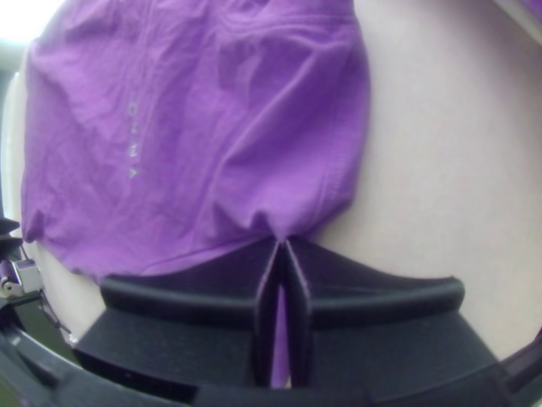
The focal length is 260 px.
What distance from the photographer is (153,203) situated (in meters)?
0.16

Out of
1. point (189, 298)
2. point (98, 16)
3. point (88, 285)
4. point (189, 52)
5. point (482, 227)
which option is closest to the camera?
point (189, 298)

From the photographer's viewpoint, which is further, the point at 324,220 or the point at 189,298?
the point at 324,220

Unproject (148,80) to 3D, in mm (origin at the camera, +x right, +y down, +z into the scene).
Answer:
(-86, -82, 149)

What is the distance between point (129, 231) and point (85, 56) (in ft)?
0.62

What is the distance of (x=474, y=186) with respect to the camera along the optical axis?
3.77 inches

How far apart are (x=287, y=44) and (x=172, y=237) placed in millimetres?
134

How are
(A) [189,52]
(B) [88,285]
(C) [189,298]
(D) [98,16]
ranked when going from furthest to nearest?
1. (B) [88,285]
2. (D) [98,16]
3. (A) [189,52]
4. (C) [189,298]

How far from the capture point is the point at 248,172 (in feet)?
0.40

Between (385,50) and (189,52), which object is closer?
(385,50)

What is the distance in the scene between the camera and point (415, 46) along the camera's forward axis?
95 millimetres

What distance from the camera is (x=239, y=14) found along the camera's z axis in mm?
114

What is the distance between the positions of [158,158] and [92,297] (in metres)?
0.24

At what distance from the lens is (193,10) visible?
12.7 centimetres

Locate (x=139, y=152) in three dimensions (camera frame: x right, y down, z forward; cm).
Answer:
(-9.2, -3.3, 16.1)

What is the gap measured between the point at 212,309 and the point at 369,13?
143 millimetres

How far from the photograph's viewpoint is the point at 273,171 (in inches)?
4.72

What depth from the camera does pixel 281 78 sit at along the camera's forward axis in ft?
0.36

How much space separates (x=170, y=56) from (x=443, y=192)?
0.574 feet

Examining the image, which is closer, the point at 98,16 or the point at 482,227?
the point at 482,227

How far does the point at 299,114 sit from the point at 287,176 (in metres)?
0.03

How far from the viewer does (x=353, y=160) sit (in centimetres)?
11.0

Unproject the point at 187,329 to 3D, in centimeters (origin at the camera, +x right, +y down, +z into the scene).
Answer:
(-1.5, 2.2, 4.0)
